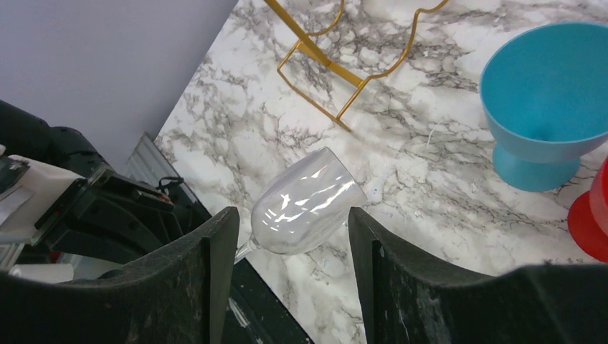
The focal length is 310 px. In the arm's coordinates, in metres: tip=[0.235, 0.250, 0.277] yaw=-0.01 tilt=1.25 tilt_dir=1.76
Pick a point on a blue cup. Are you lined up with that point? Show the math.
Blue cup: pixel (543, 85)
Where the gripper would land if lowered vertically: (419, 250)
Offset right in the picture ≈ 0.132 m
Offset up in the picture ≈ 0.108 m
Picture right, in the arm's axes = (cos(yaw), sin(yaw)) = (cos(-0.01), sin(-0.01)) = (1.000, -0.010)
Picture up, in the arm's axes = (-sin(yaw), cos(yaw)) = (0.010, 1.000)
Move = offset right × picture right + offset up × picture up = 0.132 × (1.000, -0.010) + 0.108 × (0.010, 1.000) = (0.133, 0.107) m
Target = tip + move = (0.235, 0.250) + (0.133, 0.107) = (0.368, 0.357) m
Length of the move = √(0.133² + 0.107²) = 0.171 m
Lined up (within 0.02 m)? 0.171 ≥ 0.02, so no
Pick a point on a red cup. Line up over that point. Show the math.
Red cup: pixel (594, 197)
Where the gripper would land if lowered vertically: (419, 250)
Offset right in the picture ≈ 0.137 m
Offset up in the picture ≈ 0.016 m
Picture right, in the arm's axes = (cos(yaw), sin(yaw)) = (cos(-0.01), sin(-0.01)) = (1.000, -0.010)
Picture up, in the arm's axes = (-sin(yaw), cos(yaw)) = (0.010, 1.000)
Move = offset right × picture right + offset up × picture up = 0.137 × (1.000, -0.010) + 0.016 × (0.010, 1.000) = (0.137, 0.015) m
Target = tip + move = (0.235, 0.250) + (0.137, 0.015) = (0.372, 0.265) m
Length of the move = √(0.137² + 0.015²) = 0.138 m
Lined up before the move (within 0.02 m)? 0.138 ≥ 0.02, so no
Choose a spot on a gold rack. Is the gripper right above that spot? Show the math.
Gold rack: pixel (320, 56)
Where the gripper would land if lowered vertically: (419, 250)
Offset right in the picture ≈ -0.088 m
Offset up in the picture ≈ 0.261 m
Picture right, in the arm's axes = (cos(yaw), sin(yaw)) = (cos(-0.01), sin(-0.01)) = (1.000, -0.010)
Picture up, in the arm's axes = (-sin(yaw), cos(yaw)) = (0.010, 1.000)
Move = offset right × picture right + offset up × picture up = -0.088 × (1.000, -0.010) + 0.261 × (0.010, 1.000) = (-0.085, 0.262) m
Target = tip + move = (0.235, 0.250) + (-0.085, 0.262) = (0.150, 0.512) m
Length of the move = √((-0.085)² + 0.262²) = 0.275 m
Lined up (within 0.02 m)? 0.275 ≥ 0.02, so no
